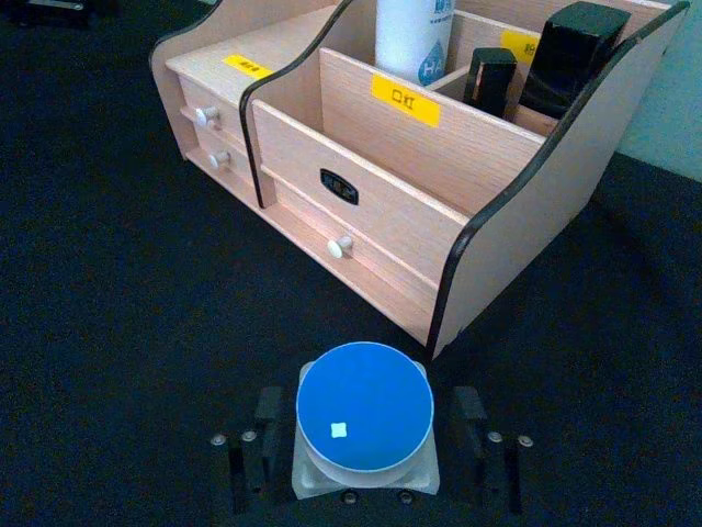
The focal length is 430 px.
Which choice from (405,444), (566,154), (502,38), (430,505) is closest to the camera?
(430,505)

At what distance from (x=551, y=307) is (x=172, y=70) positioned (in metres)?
0.314

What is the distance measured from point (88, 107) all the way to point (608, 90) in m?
0.468

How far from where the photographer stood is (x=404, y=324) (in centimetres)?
25.0

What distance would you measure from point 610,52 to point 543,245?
4.95 inches

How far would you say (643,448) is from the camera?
8.10 inches

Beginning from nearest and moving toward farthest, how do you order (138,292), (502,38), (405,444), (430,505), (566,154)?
(430,505) < (405,444) < (566,154) < (502,38) < (138,292)

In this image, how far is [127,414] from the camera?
0.225m

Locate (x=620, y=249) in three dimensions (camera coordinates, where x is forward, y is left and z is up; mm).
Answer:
(293, -186, 10)

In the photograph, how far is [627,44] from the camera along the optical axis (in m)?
0.192

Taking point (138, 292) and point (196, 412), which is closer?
point (196, 412)

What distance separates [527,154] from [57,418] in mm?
274

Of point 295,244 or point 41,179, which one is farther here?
point 41,179

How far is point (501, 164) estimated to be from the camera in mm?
220

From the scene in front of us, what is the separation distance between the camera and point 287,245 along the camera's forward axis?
12.03 inches

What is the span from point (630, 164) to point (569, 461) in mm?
272

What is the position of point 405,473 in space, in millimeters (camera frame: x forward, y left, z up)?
(159, -21, -78)

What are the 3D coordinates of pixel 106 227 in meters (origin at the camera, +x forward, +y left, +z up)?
(0.321, 0.181, 0.027)

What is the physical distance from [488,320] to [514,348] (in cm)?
2.2

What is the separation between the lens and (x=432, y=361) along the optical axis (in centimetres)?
24.0

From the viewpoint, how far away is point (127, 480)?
0.667ft

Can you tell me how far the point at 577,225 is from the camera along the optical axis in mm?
309

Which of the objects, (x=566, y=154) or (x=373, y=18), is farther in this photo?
(x=373, y=18)
